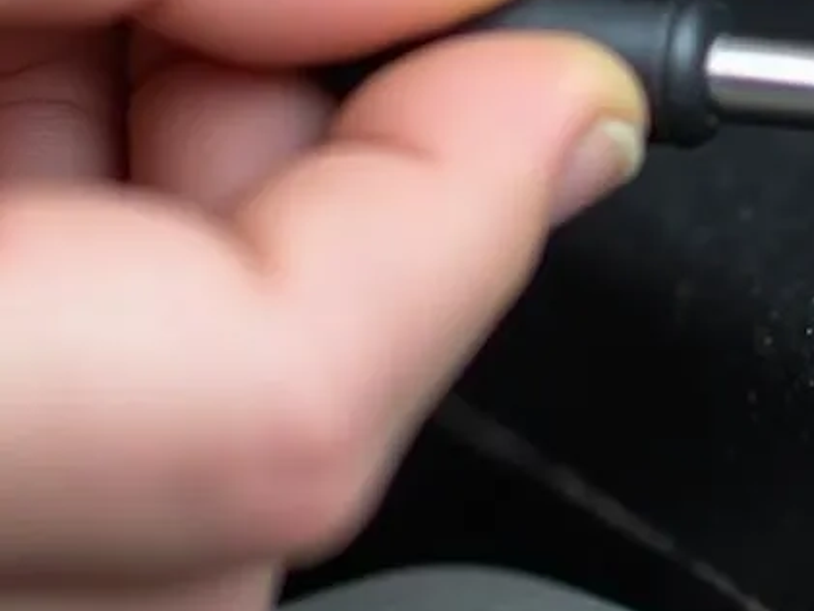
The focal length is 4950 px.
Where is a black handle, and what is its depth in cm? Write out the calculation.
Pixel: (623, 29)
Endpoints: (325, 72), (706, 57)
Size in pixels = sqrt((706 - 325)**2 + (72 - 57)**2) = 381 px
True size ~ 2.9 cm
Distance = focal length * true size / size in pixels = 4950 * 2.9 / 381 = 37.7 cm
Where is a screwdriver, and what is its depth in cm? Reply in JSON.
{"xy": [764, 72], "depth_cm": 38.3}
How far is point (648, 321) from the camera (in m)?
0.394
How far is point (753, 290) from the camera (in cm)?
38.8
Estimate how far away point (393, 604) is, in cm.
37.3
